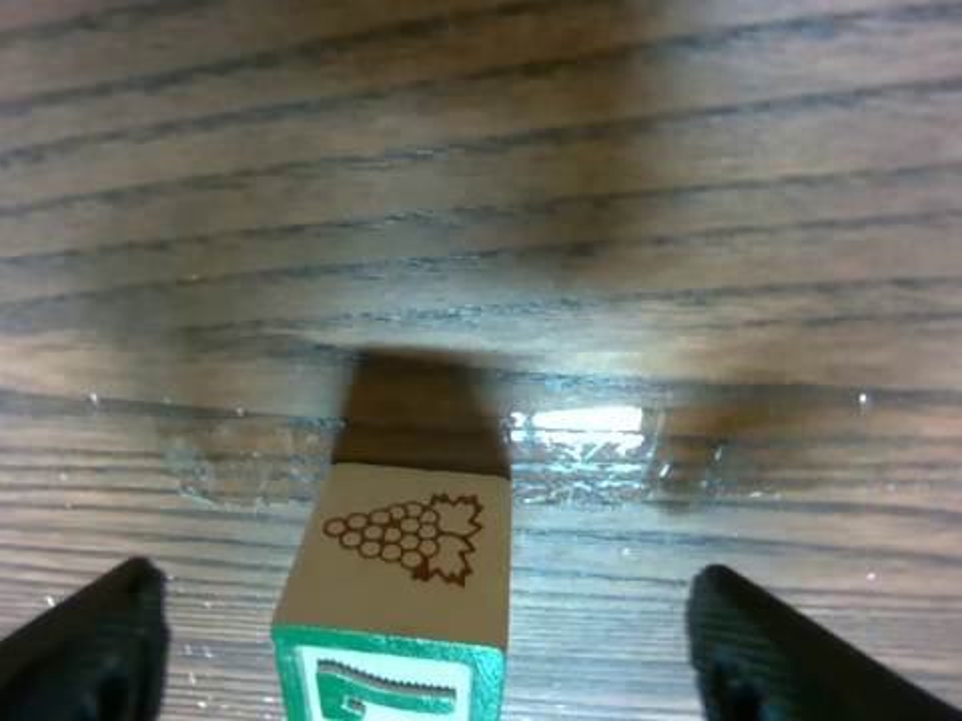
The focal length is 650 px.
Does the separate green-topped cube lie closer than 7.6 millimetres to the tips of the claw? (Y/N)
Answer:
N
